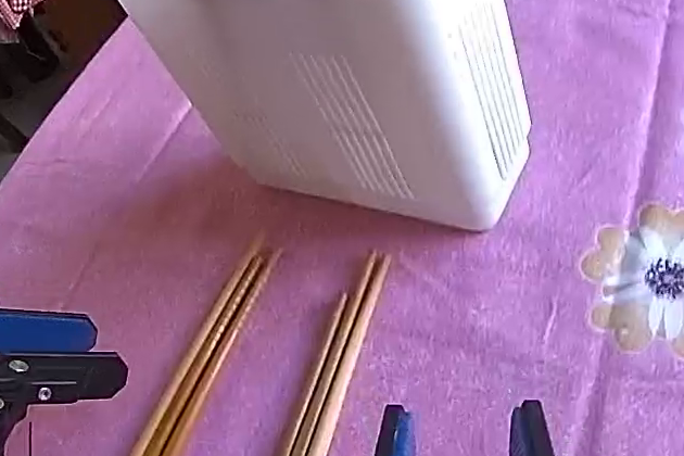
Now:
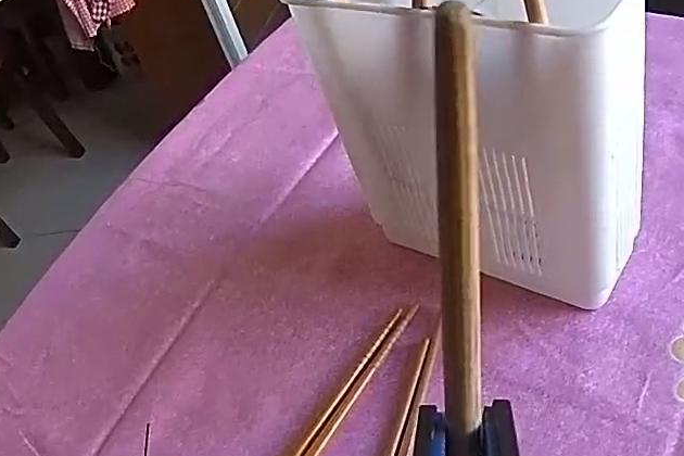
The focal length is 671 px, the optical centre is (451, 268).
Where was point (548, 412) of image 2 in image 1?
[436, 359]
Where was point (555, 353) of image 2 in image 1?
[441, 287]
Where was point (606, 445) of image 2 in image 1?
[507, 395]
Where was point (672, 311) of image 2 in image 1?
[580, 220]
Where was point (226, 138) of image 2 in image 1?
[105, 103]
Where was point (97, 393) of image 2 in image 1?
out of view
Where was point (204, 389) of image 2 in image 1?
hidden
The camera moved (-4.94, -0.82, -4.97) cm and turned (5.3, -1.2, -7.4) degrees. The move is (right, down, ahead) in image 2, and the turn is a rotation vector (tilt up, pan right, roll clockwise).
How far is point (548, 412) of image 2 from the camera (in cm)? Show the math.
Same point in image 1: (436, 359)
Lens distortion: small
Without the rotation = (436, 359) rotated by (-5.3, 1.2, 7.4) degrees = (434, 421)
Parallax in x = 434 − 548 = -114 px
Pixels from centre = 434 − 451 = -17 px
Depth = (focal length × move right − pixels from centre × move ahead) / parallax = (671 × (-4.94) − (-17) × (-4.97)) / (-114) = (-3314.74 − 84.49) / (-114) = -3399.23 / (-114) = 29.8 cm
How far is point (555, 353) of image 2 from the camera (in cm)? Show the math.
Same point in image 1: (441, 287)
Lens distortion: small
Without the rotation = (441, 287) rotated by (-5.3, 1.2, 7.4) degrees = (449, 349)
Parallax in x = 449 − 555 = -106 px
Pixels from centre = 449 − 451 = -2 px
Depth = (focal length × move right − pixels from centre × move ahead) / parallax = (671 × (-4.94) − (-2) × (-4.97)) / (-106) = (-3314.74 − 9.94) / (-106) = -3324.68 / (-106) = 31.4 cm
